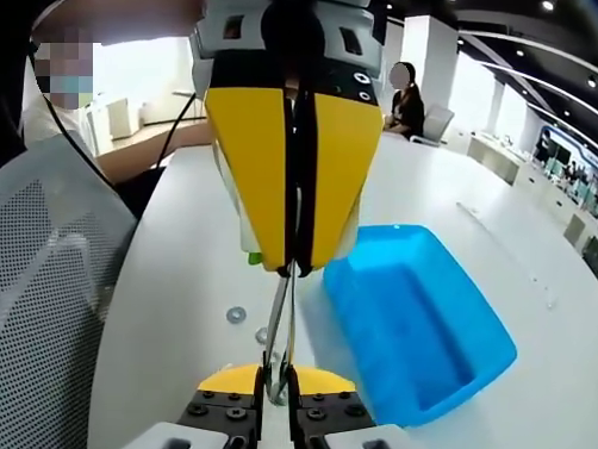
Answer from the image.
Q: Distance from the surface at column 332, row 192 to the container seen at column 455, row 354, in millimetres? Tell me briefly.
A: My estimate is 209mm.
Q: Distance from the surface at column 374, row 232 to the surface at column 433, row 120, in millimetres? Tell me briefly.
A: My estimate is 2242mm.
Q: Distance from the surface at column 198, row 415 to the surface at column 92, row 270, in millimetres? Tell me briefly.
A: My estimate is 229mm.
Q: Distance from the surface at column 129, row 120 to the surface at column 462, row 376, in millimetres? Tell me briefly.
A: My estimate is 4326mm.
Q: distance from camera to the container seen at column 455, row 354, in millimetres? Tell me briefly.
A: Somewhere near 171mm.
